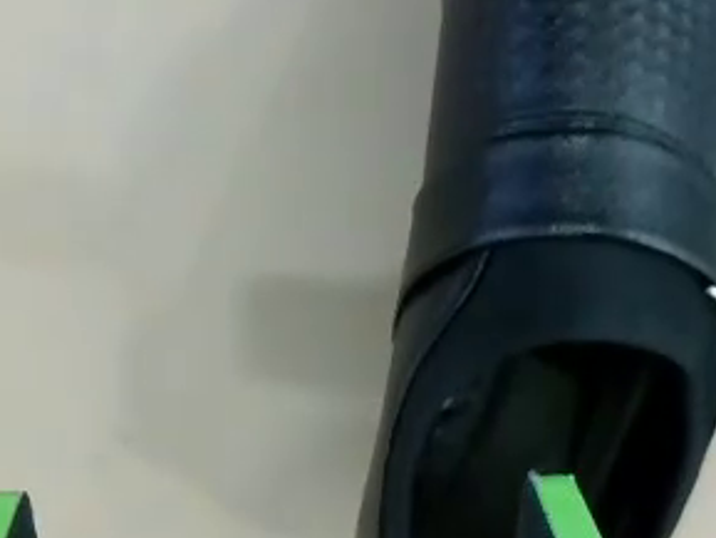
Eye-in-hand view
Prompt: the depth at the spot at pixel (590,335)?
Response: 5.8 inches

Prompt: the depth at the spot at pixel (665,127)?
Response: 6.7 inches

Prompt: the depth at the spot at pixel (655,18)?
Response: 6.9 inches

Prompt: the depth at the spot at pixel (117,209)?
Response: 9.8 inches

